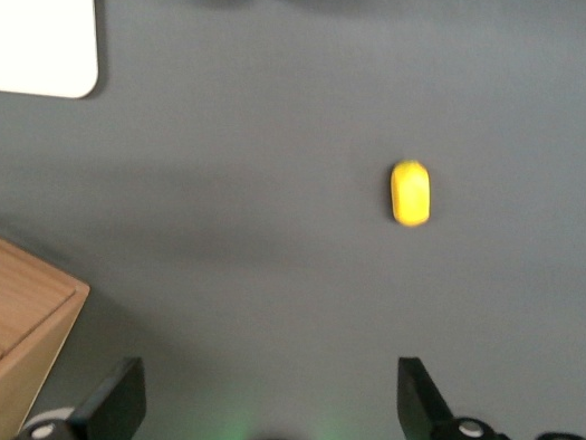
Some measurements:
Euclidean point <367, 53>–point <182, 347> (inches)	19.4
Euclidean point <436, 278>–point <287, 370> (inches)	10.5
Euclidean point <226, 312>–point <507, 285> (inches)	15.9
